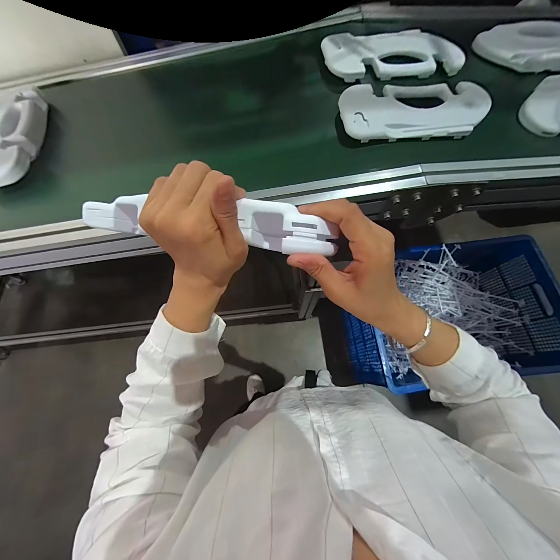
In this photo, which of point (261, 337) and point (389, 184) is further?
point (261, 337)

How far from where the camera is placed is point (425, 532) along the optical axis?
0.157 m

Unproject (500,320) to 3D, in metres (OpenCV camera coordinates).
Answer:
(1.041, 0.192, 1.124)

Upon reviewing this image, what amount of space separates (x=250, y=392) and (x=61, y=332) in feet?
4.516

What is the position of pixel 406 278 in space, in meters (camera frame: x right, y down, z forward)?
(0.565, -0.006, 1.064)

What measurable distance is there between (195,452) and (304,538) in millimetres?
157

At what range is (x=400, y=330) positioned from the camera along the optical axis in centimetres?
23.1

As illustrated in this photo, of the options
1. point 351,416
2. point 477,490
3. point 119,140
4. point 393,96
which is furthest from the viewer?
point 119,140

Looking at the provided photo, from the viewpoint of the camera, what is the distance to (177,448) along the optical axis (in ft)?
0.826

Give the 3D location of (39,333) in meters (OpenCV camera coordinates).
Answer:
(-1.523, 0.342, 1.513)

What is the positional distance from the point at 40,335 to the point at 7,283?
0.394 metres

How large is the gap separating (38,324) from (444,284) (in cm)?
232.4

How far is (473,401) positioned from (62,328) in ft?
7.142

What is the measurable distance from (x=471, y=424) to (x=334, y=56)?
63.1 centimetres

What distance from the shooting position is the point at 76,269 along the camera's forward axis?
1.649 m

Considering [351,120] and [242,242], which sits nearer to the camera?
[242,242]

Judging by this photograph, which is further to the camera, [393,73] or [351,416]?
[393,73]

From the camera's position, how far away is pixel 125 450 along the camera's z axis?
242 millimetres

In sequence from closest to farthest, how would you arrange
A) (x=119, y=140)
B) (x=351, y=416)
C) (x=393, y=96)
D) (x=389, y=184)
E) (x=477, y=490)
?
(x=477, y=490) → (x=351, y=416) → (x=389, y=184) → (x=393, y=96) → (x=119, y=140)

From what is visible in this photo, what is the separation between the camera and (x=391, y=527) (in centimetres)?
14.7

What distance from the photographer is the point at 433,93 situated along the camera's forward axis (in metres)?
0.423

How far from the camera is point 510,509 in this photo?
0.586ft

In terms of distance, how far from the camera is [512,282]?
126.4 cm
